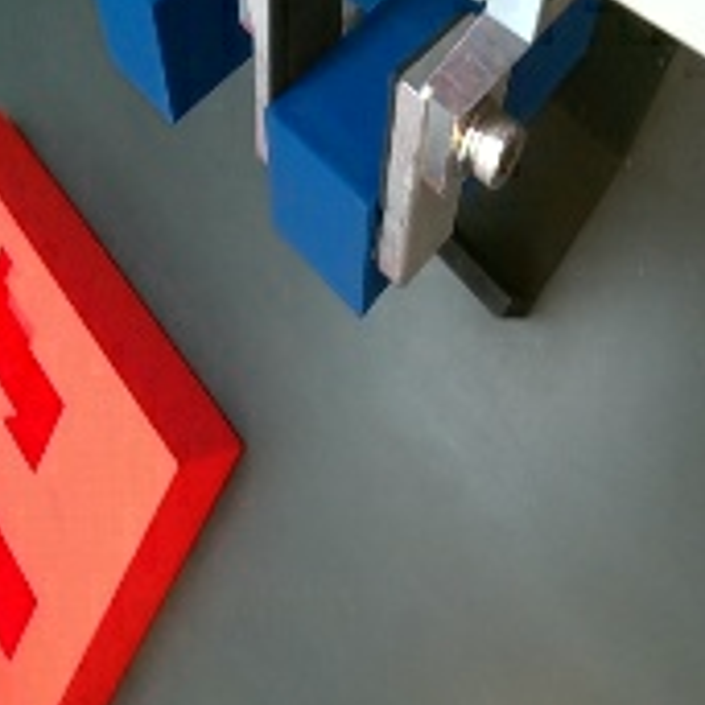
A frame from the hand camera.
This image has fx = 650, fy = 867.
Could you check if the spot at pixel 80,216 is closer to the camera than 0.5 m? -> Yes
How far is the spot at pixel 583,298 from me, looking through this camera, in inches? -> 10.0 in
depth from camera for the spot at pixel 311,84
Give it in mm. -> 148 mm
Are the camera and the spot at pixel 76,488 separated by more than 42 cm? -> No
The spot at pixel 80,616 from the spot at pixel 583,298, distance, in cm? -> 24.3 cm
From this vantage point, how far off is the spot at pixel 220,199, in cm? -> 32.2 cm
